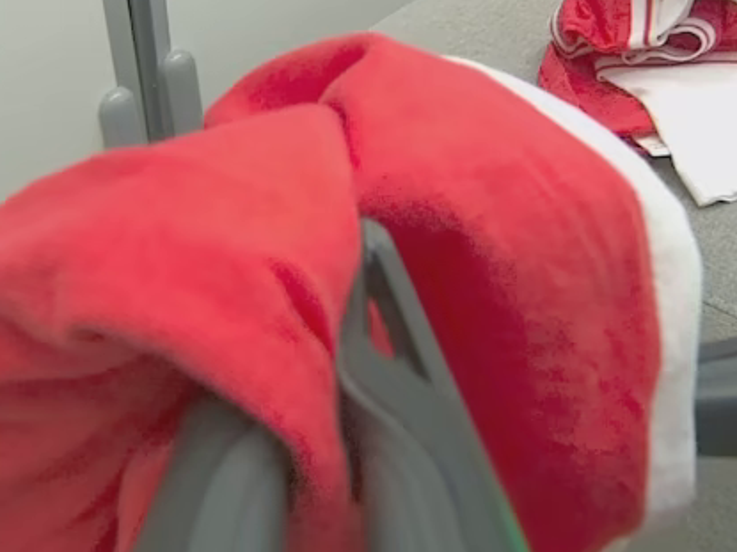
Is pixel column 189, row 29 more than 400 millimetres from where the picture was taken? Yes
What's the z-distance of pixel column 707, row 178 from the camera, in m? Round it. Its depth is about 0.44 metres.
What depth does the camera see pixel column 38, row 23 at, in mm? Depth: 655 millimetres.
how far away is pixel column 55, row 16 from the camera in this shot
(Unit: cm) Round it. 67 centimetres or so.
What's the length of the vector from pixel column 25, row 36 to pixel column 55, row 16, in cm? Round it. Approximately 3 centimetres.
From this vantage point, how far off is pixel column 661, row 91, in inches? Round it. About 19 inches from the camera.
